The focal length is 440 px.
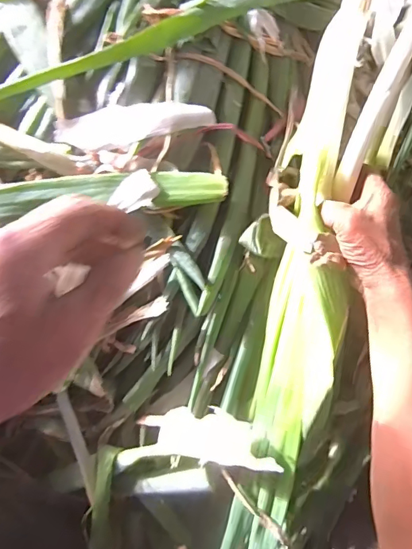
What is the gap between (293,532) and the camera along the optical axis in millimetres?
562

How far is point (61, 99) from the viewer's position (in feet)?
1.479

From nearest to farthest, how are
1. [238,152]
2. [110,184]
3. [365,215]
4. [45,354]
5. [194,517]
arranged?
[45,354], [365,215], [110,184], [238,152], [194,517]

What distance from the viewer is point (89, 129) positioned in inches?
17.63

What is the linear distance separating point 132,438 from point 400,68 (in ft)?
1.639

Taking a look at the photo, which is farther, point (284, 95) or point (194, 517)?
point (194, 517)

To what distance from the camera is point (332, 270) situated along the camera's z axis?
0.398 metres

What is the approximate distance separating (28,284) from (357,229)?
274 millimetres

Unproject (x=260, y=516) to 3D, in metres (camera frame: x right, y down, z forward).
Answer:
(0.059, 0.245, 0.486)

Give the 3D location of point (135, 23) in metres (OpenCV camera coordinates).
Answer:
(-0.076, -0.274, 0.461)

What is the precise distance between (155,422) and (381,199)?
1.135 ft

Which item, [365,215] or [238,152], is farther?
[238,152]

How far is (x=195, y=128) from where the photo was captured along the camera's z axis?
45.1cm

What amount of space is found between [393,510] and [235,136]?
0.379 meters

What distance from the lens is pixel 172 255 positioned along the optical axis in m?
0.465

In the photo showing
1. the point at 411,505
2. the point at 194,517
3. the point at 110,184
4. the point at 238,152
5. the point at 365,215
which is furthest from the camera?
the point at 194,517

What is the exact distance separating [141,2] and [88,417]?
1.619 ft

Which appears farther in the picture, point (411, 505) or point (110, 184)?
point (110, 184)

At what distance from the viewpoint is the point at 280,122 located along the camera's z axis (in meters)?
0.519

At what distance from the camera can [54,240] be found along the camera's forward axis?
21.5 centimetres

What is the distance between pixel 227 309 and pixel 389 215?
0.208 meters

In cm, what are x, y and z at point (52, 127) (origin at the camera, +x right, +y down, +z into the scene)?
(-15.6, -15.3, 45.7)

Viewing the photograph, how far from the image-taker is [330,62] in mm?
437
